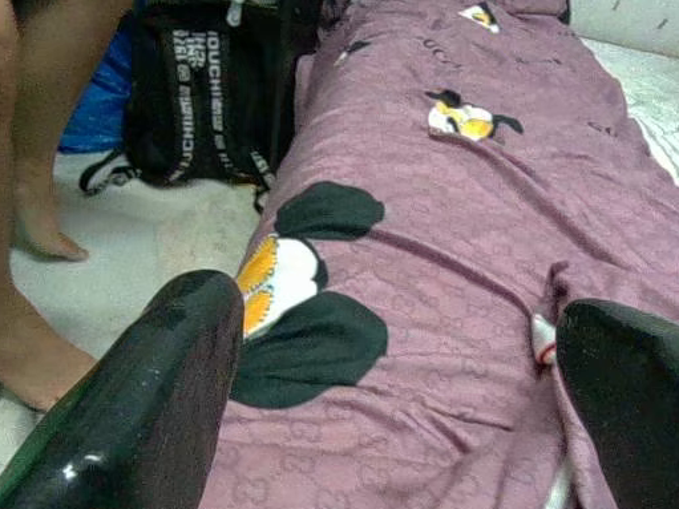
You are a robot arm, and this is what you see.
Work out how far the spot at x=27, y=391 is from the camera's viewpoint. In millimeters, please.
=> Depth: 715 millimeters.
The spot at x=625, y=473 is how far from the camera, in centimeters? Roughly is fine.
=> Somewhere near 8 centimeters.
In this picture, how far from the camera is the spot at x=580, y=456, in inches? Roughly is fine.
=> About 8 inches from the camera.
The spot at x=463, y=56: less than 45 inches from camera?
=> yes
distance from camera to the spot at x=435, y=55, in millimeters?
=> 814 millimeters.
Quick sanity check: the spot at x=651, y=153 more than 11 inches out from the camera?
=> yes
